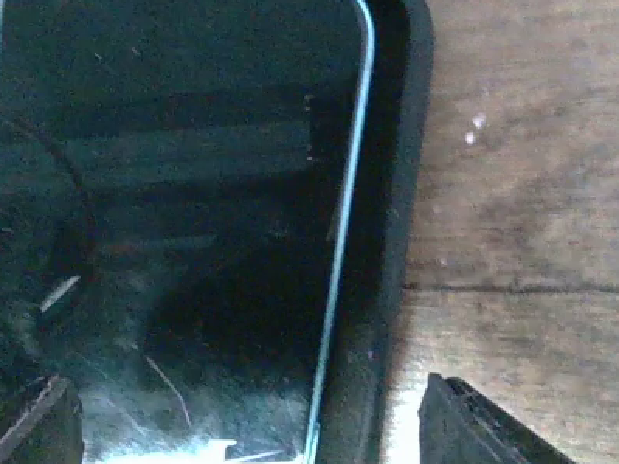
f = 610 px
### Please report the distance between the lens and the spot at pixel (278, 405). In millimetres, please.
Around 113 mm.

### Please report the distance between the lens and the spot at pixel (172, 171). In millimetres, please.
Around 109 mm.

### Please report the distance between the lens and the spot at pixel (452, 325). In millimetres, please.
Around 116 mm.

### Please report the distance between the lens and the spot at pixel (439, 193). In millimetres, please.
Around 112 mm.

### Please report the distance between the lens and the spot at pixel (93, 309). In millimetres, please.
Around 118 mm.

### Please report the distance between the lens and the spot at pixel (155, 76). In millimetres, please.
Around 107 mm.

